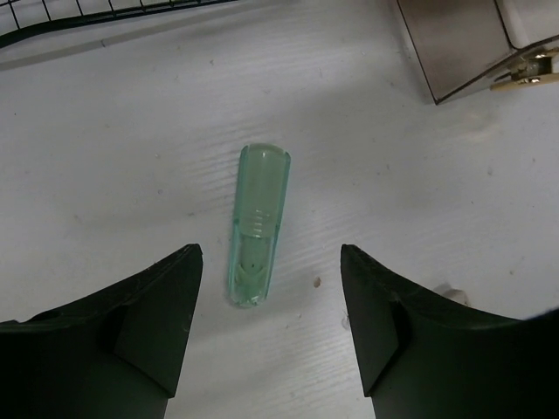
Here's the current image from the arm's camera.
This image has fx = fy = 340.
I'd like the distance from the camera to the spot at <343, 92>.
20.0 centimeters.
What is the distance between the camera and the spot at <387, 98>?
20.4 centimeters.
Compute the depth of the spot at <351, 369> in camera coordinates.
19.1 centimeters.
